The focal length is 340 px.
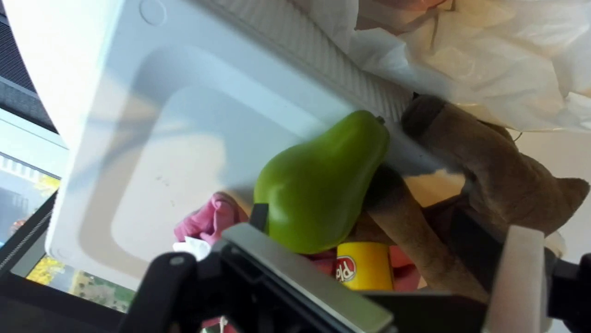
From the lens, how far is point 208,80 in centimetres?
20.1

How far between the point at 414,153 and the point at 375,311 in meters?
0.166

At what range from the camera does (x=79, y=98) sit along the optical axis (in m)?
0.389

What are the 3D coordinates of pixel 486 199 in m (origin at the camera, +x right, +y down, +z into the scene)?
(0.106, 0.017, 0.190)

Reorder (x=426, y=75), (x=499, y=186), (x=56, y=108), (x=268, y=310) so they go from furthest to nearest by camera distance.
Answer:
1. (x=56, y=108)
2. (x=426, y=75)
3. (x=499, y=186)
4. (x=268, y=310)

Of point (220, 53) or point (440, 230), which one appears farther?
point (440, 230)

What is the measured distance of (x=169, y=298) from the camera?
0.085 metres

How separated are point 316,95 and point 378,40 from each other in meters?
0.061

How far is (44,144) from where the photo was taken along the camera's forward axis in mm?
1340

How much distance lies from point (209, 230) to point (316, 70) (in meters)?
0.145

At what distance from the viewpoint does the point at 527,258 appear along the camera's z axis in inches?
4.08

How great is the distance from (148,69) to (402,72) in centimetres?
15.8

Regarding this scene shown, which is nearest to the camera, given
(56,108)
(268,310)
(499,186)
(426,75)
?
(268,310)

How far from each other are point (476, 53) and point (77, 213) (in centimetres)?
32.9

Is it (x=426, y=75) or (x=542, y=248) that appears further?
(x=426, y=75)

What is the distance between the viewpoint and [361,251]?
0.249 metres

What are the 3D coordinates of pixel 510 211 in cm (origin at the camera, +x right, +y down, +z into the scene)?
(11.4, 2.3, 18.1)

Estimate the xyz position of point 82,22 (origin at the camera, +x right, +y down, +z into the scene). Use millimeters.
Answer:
(-215, -146, 340)

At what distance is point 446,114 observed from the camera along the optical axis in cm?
20.1

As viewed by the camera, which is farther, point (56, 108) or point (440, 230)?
point (56, 108)

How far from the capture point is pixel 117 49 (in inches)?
7.45

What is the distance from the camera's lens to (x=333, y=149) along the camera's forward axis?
0.188 metres

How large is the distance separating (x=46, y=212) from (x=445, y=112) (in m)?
1.251
